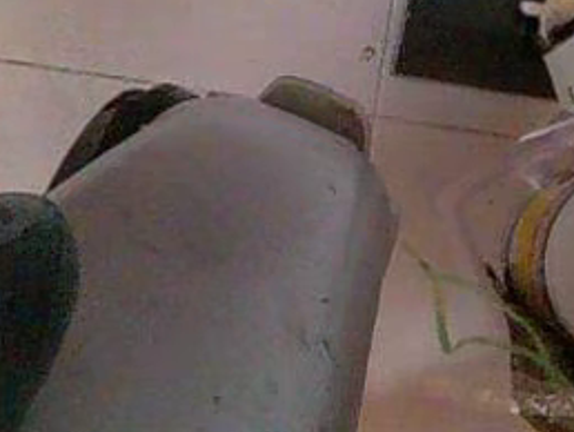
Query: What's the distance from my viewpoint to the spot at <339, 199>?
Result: 16.9 centimetres
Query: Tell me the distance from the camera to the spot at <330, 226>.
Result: 15.8 centimetres
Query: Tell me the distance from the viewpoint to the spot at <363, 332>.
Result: 14.5 centimetres
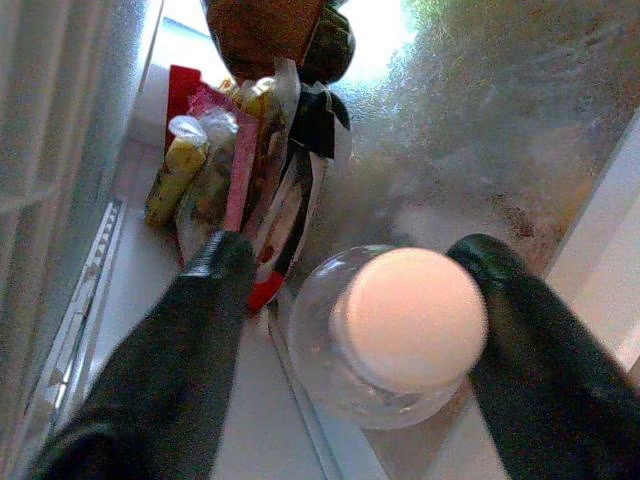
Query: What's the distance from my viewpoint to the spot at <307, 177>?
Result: 35.5 centimetres
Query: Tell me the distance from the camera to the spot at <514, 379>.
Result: 7.2 centimetres
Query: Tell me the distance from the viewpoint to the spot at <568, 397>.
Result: 6.2 centimetres
